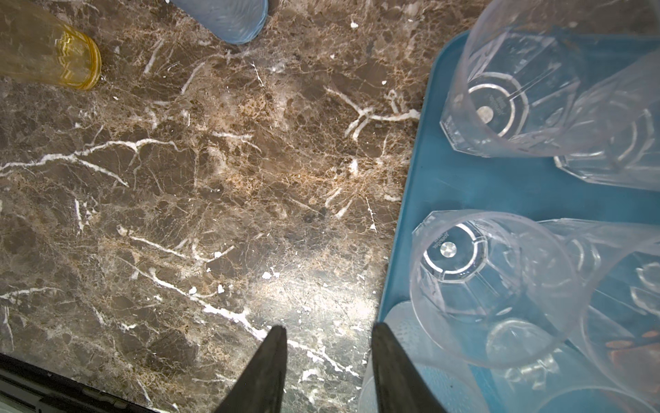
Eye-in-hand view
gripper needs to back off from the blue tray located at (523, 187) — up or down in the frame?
down
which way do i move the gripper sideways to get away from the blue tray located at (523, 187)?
left
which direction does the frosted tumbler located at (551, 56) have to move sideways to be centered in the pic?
left
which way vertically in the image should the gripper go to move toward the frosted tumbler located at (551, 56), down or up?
up
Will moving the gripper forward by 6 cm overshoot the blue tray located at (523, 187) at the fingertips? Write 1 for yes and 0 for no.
0
